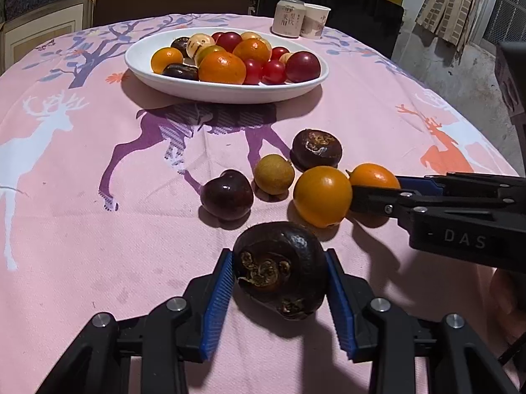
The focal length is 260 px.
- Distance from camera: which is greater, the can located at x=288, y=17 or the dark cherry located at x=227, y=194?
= can
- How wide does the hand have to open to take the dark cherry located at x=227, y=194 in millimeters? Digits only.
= 31
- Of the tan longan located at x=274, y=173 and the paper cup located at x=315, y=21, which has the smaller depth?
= tan longan
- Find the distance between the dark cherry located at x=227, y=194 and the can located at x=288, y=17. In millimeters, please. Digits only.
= 498
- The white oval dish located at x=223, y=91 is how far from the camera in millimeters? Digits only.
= 202
